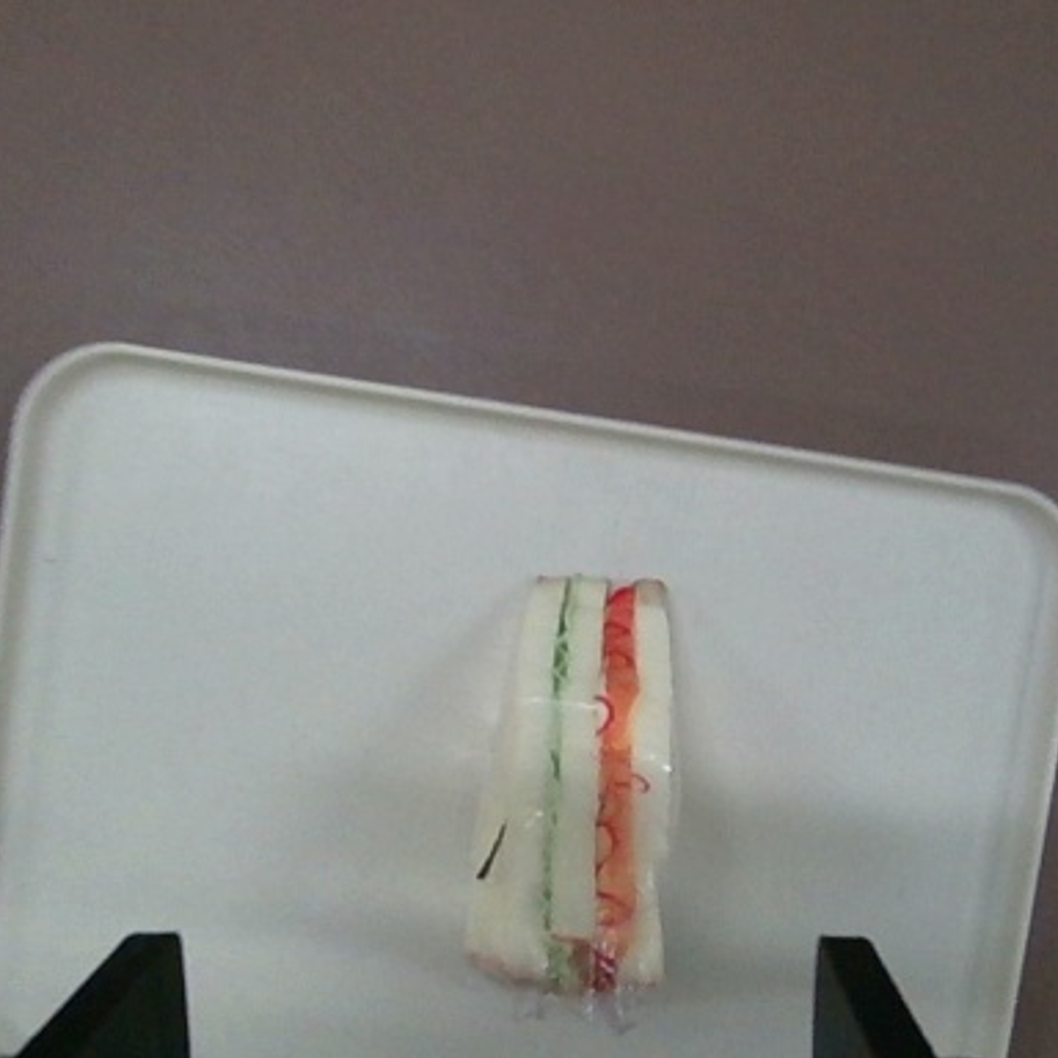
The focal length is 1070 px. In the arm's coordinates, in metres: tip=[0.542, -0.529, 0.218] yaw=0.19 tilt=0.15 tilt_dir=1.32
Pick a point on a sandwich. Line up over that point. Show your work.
Sandwich: pixel (577, 792)
Going straight down, the gripper lands at: (511, 764)
Gap right in the picture ≈ 0.020 m
Gap up in the picture ≈ -0.008 m
Picture right, in the arm's axes = (cos(yaw), sin(yaw)) = (cos(0.19), sin(0.19)) = (0.982, 0.189)
Picture up, in the arm's axes = (-sin(yaw), cos(yaw)) = (-0.189, 0.982)
Move = gap right × picture right + gap up × picture up = 0.020 × (0.982, 0.189) + (-0.008) × (-0.189, 0.982) = (0.021, -0.004) m
Target = tip + move = (0.542, -0.529) + (0.021, -0.004) = (0.563, -0.533) m
Length of the move = √(0.021² + (-0.004)²) = 0.021 m
Already lined up (within 0.02 m)? 0.021 ≥ 0.02, so no
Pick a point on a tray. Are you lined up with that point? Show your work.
Tray: pixel (199, 651)
Going straight down, the gripper lands at: (511, 764)
Gap right in the picture ≈ -0.109 m
Gap up in the picture ≈ 0.033 m
Picture right, in the arm's axes = (cos(yaw), sin(yaw)) = (cos(0.19), sin(0.19)) = (0.982, 0.189)
Picture up, in the arm's axes = (-sin(yaw), cos(yaw)) = (-0.189, 0.982)
Move = gap right × picture right + gap up × picture up = -0.109 × (0.982, 0.189) + 0.033 × (-0.189, 0.982) = (-0.113, 0.012) m
Target = tip + move = (0.542, -0.529) + (-0.113, 0.012) = (0.429, -0.517) m
Length of the move = √((-0.113)² + 0.012²) = 0.114 m
Lined up (within 0.02 m)? 0.114 ≥ 0.02, so no
